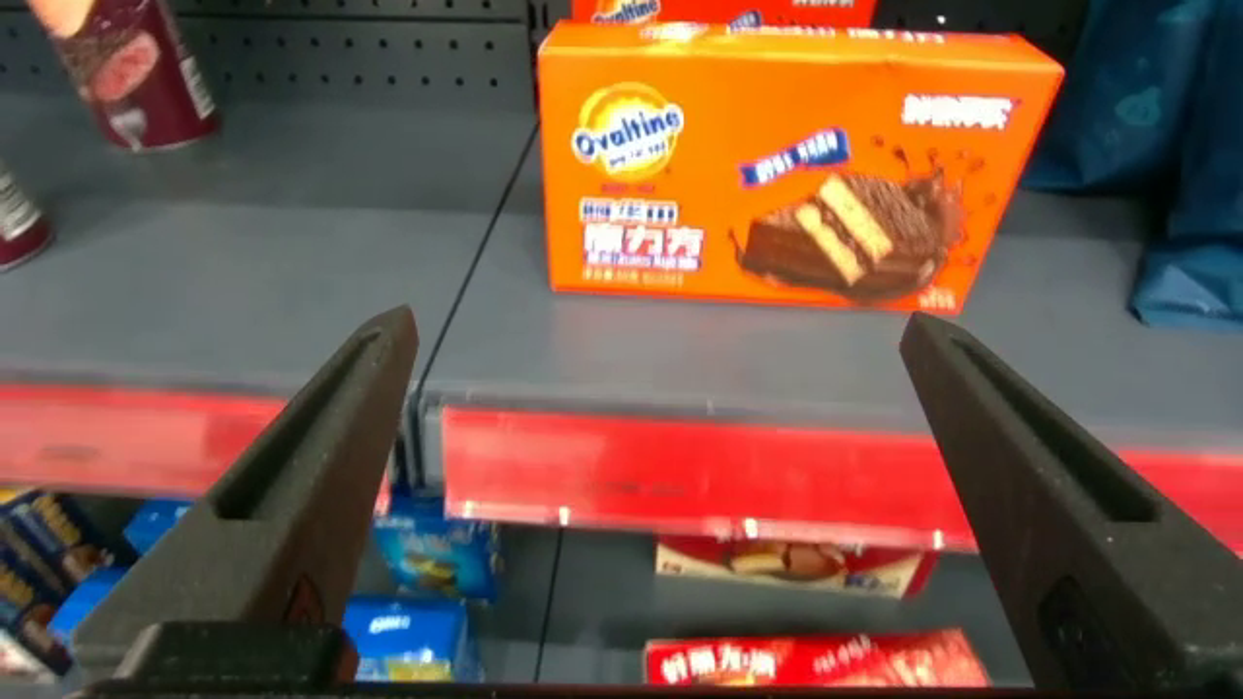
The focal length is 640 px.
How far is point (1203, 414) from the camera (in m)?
0.243
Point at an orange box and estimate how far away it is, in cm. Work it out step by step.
Pixel: (783, 162)
Edge pixels: (543, 152), (1017, 177)
Span in pixels = √((1017 − 543)² + (177 − 152)²) = 475 px
True span ≈ 18.8 cm
Depth = focal length × true span / span in pixels = 640 × 18.8 / 475 = 25.3 cm
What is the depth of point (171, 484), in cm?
25.6
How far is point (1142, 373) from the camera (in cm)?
26.2
